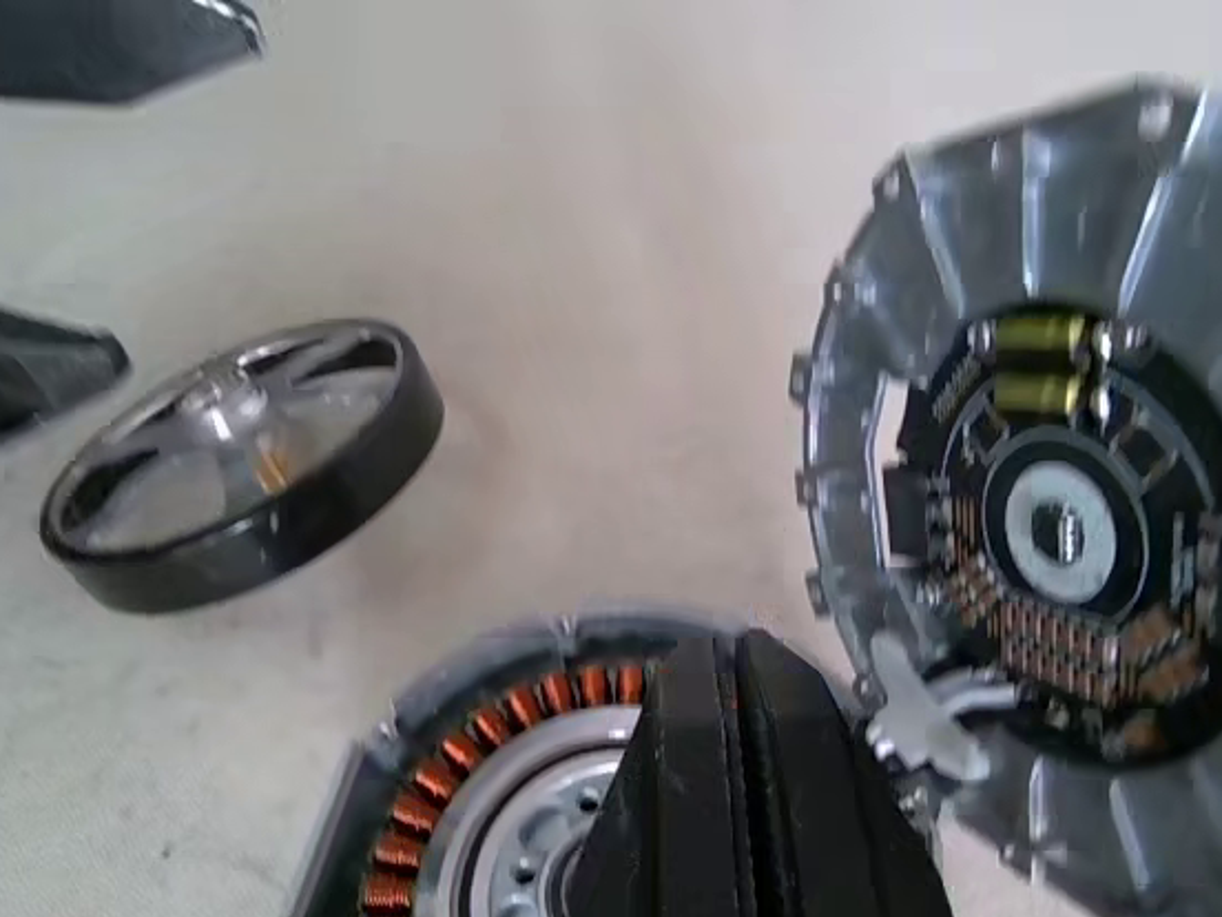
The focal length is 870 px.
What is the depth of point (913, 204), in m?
0.096
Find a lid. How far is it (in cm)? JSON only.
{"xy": [1088, 534], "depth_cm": 9.0}
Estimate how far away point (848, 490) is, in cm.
12.2
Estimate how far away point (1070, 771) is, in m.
0.094
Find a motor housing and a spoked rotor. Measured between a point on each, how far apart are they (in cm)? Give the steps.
Motor housing: at (410, 856), depth ~ 12.7 cm
Spoked rotor: at (244, 552), depth ~ 15.3 cm
Gap in the image plane ~ 5.7 cm
Depth gap = 15.3 - 12.7 = 2.6 cm
Distance = sqrt(gap in the image plane**2 + depth gap**2) = sqrt(5.7**2 + 2.6**2) = 6.3 cm
